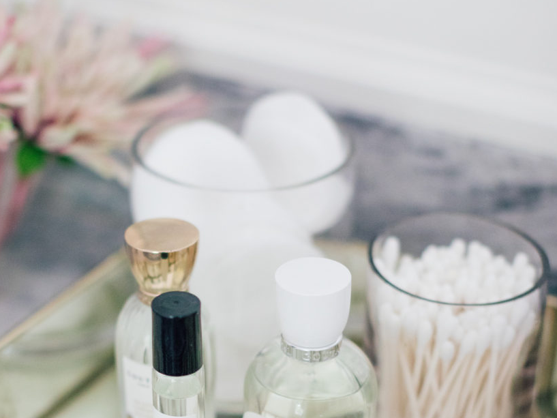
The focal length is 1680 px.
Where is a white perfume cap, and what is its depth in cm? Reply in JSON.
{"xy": [313, 301], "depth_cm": 61.5}
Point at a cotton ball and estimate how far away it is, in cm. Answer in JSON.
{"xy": [300, 156], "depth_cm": 73.7}
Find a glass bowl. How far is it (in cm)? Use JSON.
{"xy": [241, 248], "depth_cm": 69.2}
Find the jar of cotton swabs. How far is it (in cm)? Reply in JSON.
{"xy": [455, 346], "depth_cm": 67.0}
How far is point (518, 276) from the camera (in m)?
0.687
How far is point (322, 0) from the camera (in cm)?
80.0
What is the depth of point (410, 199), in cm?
80.4
